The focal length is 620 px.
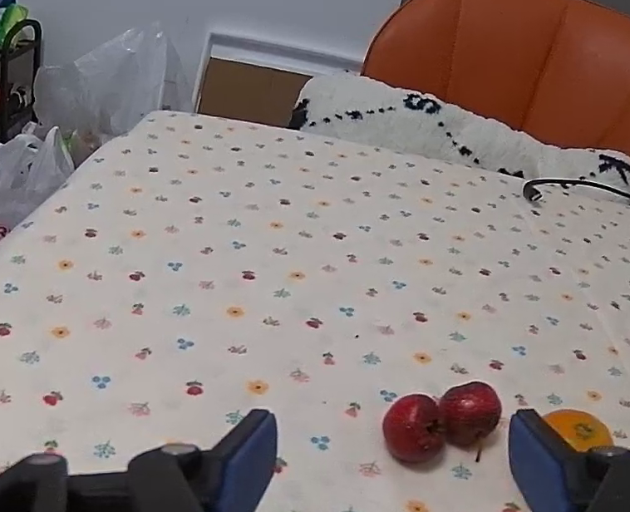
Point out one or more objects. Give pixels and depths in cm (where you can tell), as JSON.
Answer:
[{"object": "red fruits", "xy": [430, 418], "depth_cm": 21.9}, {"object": "black rack", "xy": [30, 64]}, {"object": "orange chair", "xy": [536, 69], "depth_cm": 84.5}, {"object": "fluffy white cushion", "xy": [469, 136], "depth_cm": 77.9}]

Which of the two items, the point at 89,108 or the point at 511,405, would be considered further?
the point at 89,108

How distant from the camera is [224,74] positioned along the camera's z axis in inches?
61.87

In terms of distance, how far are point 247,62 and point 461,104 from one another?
841mm

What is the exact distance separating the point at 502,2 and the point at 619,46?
0.607 ft

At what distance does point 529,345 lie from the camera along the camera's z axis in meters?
0.302

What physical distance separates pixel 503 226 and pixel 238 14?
1.375m

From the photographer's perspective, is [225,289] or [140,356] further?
[225,289]

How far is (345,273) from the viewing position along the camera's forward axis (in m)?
0.329

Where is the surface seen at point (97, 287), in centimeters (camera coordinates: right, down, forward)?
(-10.2, 1.4, 27.8)

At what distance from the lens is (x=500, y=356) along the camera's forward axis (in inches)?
11.42

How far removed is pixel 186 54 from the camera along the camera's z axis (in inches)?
64.15

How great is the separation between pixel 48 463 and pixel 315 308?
8.14 inches

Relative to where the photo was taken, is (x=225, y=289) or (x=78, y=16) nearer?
(x=225, y=289)

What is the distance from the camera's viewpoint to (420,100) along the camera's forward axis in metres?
0.793

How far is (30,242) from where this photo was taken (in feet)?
0.973

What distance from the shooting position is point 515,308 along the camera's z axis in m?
0.329

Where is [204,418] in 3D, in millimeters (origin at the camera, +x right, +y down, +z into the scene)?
(-42, 60, 225)
